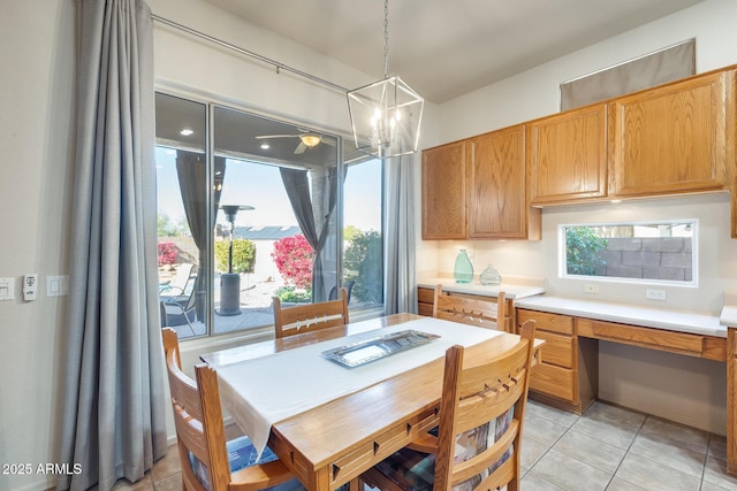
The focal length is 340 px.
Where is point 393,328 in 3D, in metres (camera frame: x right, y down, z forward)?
(0.15, 0.51, 2.09)

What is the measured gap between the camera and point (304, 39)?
2.80m

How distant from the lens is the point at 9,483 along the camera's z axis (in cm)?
174

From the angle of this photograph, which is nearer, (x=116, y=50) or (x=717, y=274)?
(x=116, y=50)

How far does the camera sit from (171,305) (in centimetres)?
235

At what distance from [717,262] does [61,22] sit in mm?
4314

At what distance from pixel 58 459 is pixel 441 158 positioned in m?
3.75

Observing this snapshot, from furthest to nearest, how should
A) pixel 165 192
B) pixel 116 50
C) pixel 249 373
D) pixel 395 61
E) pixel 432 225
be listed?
pixel 432 225, pixel 395 61, pixel 165 192, pixel 116 50, pixel 249 373

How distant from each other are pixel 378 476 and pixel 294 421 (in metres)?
0.50

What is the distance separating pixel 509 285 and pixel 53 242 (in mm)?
3493

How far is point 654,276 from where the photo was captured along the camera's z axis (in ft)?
8.59

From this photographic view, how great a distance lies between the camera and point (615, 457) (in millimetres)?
2080

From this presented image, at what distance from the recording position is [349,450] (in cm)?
92

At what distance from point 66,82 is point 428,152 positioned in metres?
3.06

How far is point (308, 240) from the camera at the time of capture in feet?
9.93

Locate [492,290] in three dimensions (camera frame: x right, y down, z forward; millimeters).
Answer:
(1116, 405, 3049)

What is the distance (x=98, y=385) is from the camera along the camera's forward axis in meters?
1.84

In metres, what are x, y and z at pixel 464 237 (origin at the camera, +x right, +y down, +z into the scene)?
(0.99, -0.08, 3.49)

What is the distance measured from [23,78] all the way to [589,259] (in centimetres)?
405

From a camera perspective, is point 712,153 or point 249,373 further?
point 712,153

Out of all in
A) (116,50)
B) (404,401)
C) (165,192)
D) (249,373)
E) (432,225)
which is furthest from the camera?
(432,225)

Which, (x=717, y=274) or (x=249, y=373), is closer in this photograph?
(x=249, y=373)

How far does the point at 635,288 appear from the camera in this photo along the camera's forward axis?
267 cm
